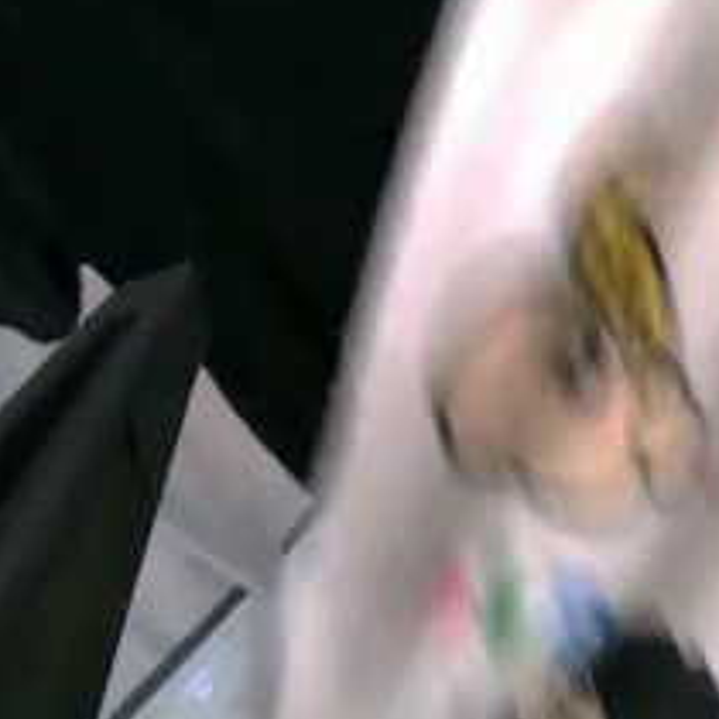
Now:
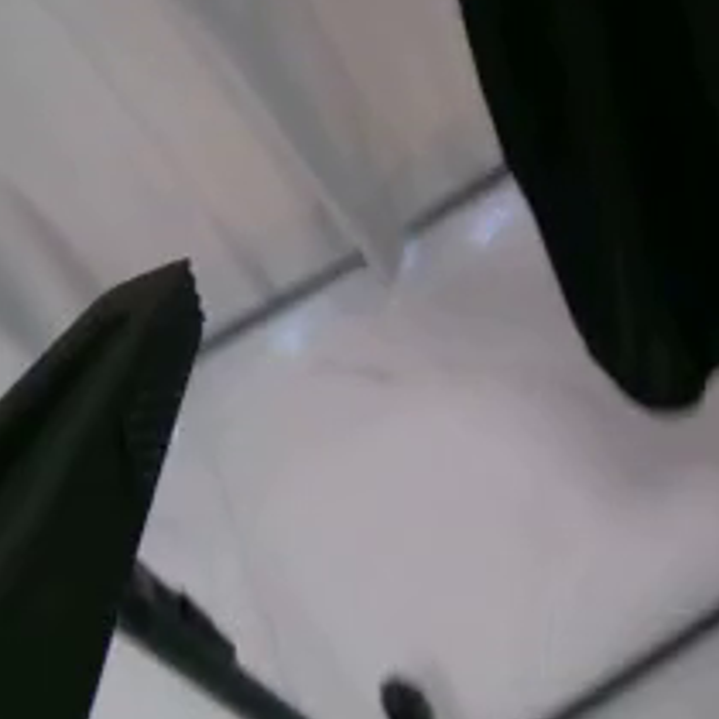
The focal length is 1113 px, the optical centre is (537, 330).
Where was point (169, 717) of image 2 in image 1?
out of view
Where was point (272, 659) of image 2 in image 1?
out of view
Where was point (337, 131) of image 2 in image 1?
[186, 477]
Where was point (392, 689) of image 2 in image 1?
out of view
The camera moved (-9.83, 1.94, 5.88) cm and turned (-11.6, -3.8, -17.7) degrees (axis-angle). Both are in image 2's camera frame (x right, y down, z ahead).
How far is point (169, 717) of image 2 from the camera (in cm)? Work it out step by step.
In image 1: out of view, so can't triangulate
Depth ≈ 118.9 cm
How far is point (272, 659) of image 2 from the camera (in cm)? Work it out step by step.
In image 1: out of view, so can't triangulate
Depth ≈ 119.8 cm
